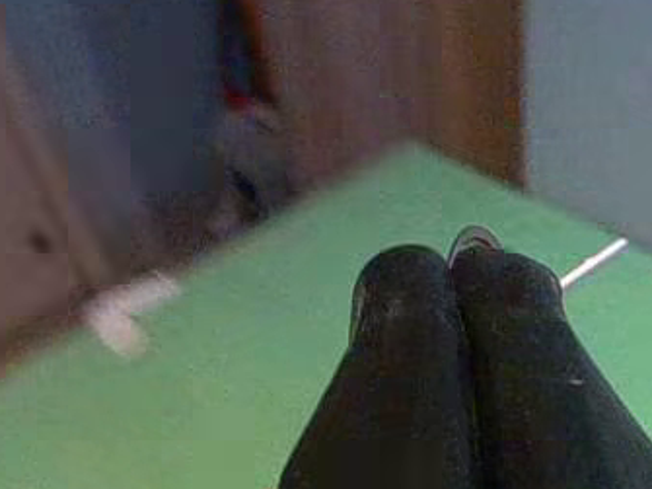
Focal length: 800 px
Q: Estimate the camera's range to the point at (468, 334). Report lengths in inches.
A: 3 inches
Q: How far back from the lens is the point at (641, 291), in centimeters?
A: 41 centimeters
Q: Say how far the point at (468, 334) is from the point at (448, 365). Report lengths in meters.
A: 0.01 meters
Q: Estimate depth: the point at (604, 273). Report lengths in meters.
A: 0.43 meters
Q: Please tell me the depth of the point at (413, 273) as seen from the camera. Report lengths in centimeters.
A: 8 centimeters
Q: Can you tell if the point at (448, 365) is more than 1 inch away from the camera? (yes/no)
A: Yes
